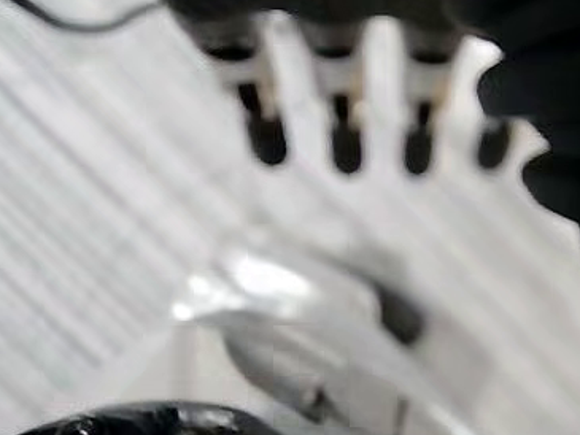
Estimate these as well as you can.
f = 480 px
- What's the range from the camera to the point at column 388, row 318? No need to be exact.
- 558mm
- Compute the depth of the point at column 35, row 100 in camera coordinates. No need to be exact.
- 582mm
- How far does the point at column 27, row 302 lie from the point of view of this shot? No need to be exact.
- 553mm
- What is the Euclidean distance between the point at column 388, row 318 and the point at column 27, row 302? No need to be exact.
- 391mm
